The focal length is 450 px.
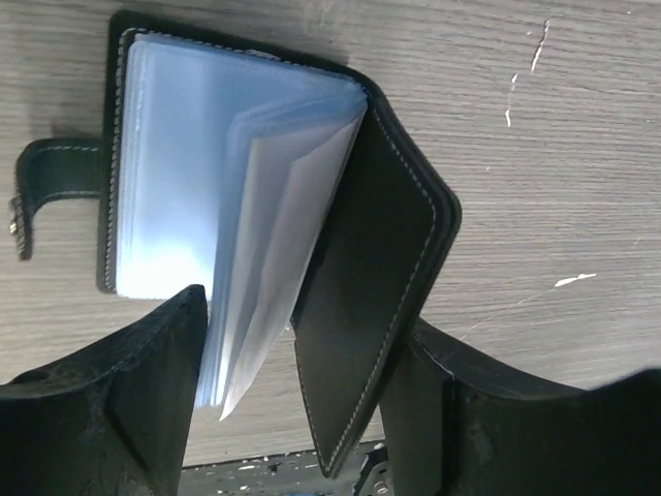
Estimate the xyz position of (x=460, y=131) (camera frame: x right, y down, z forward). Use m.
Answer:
(0.050, -0.045, 0.179)

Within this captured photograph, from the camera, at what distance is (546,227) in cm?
23.0

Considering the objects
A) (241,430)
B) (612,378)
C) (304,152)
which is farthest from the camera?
(612,378)

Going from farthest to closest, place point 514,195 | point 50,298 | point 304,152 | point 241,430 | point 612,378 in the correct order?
point 612,378
point 241,430
point 514,195
point 50,298
point 304,152

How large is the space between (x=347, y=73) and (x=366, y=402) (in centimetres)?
10.2

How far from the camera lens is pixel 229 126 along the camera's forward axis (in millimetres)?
137

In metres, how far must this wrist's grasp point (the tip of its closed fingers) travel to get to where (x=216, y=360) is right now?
0.032

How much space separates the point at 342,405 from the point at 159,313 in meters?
0.058

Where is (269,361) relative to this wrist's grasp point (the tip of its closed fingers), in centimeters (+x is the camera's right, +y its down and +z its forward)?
(-1.8, 4.2, 8.3)

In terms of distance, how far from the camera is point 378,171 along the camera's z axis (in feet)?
0.382

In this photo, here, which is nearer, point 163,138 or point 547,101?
point 163,138

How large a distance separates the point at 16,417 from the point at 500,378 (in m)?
0.072

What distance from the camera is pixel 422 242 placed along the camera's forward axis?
3.78 inches

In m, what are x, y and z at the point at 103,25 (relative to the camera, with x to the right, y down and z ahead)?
(-0.064, -0.063, 0.120)

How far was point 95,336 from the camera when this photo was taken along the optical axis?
188 millimetres

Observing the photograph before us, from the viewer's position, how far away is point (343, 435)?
12.8 centimetres

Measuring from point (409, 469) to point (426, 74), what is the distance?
0.126m

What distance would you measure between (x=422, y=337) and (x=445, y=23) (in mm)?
107

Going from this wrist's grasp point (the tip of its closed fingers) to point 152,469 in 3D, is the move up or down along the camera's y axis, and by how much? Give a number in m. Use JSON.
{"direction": "down", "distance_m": 0.029}

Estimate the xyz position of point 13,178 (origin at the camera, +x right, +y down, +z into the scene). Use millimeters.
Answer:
(-103, -23, 137)

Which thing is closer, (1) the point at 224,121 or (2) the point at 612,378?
(1) the point at 224,121

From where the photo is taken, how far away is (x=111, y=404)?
0.227 feet

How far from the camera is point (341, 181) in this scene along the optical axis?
0.139m

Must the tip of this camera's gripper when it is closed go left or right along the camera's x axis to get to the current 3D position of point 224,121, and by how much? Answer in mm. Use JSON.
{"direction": "left", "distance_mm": 18}

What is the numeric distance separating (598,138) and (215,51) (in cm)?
16.8

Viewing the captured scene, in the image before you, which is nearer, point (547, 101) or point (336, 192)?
point (336, 192)

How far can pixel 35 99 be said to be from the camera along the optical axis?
0.126 meters
